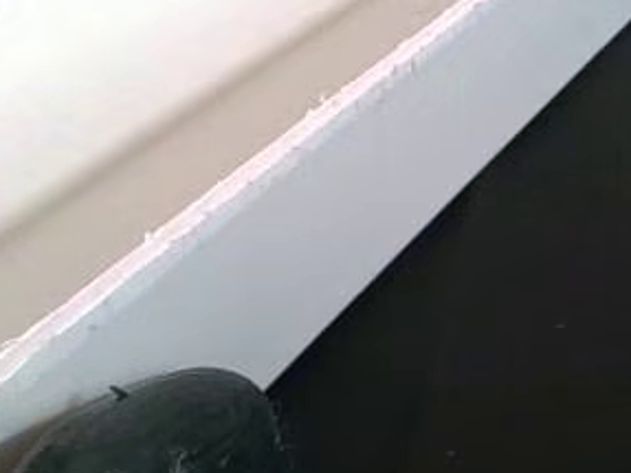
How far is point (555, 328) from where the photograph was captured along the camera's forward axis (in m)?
0.129

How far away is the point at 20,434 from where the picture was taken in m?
0.081

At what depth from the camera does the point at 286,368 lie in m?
0.117

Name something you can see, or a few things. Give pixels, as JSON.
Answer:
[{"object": "white side rail", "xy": [383, 174]}]

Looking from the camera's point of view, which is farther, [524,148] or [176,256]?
[524,148]

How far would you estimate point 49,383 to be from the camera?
8.2cm

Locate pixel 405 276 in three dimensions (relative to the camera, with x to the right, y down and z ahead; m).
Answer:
(0.014, 0.006, 0.135)

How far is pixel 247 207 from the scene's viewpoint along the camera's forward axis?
93 mm

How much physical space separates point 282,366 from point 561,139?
80mm

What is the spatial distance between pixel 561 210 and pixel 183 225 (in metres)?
0.084

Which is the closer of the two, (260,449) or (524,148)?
(260,449)

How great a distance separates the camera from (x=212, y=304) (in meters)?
0.097

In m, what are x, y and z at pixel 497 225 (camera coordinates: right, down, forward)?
(0.031, -0.002, 0.147)

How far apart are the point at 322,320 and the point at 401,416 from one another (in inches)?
0.67

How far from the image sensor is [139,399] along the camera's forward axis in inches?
3.21

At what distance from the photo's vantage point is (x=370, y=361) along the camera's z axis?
124 millimetres
